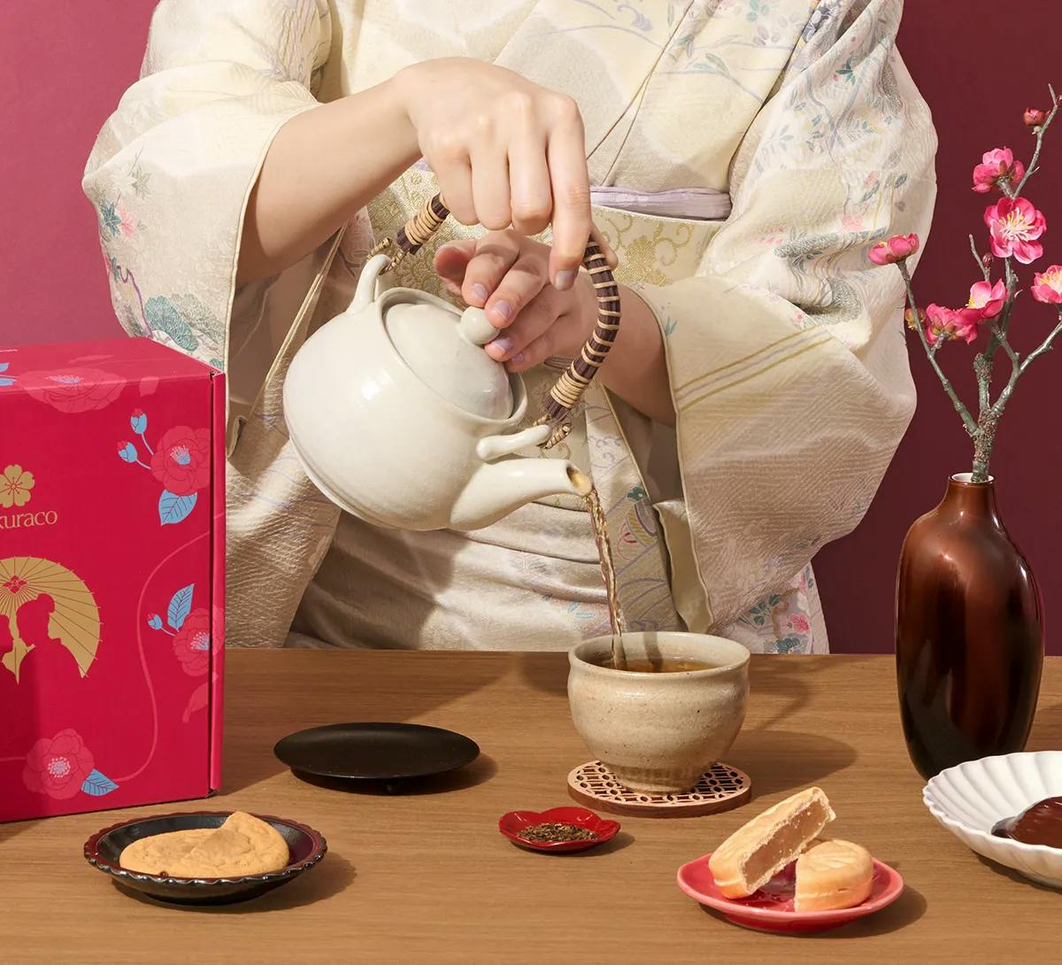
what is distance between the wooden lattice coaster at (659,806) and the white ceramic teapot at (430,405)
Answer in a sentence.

A string stretched from the wooden lattice coaster at (659,806) to the white ceramic teapot at (430,405) would measure 23.4 centimetres.

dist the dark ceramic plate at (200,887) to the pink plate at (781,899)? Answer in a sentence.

Between the dark ceramic plate at (200,887) and the pink plate at (781,899), the distance is 26.3 centimetres.

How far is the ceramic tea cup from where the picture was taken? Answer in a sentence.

Looking through the camera, the ceramic tea cup is about 111.9 centimetres away.

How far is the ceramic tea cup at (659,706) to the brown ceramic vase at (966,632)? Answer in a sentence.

Taking depth into account, the ceramic tea cup at (659,706) and the brown ceramic vase at (966,632) are 16.7 centimetres apart.

